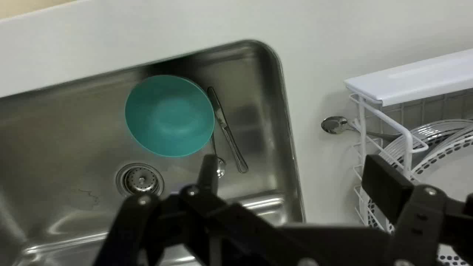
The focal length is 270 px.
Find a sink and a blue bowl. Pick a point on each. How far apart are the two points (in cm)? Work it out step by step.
Sink: pixel (66, 148), depth ≈ 61.8 cm
Blue bowl: pixel (170, 116), depth ≈ 59.2 cm
Offset across the image ≈ 25.3 cm
Depth offset = 61.8 − 59.2 = 2.6 cm
Total distance = √(offset across the image² + depth offset²) = √(25.3² + 2.6²) = 25.4 cm
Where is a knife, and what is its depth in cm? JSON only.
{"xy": [228, 131], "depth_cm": 61.0}
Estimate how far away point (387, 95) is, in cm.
29.8
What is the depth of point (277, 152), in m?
0.616
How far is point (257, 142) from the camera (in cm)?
62.1
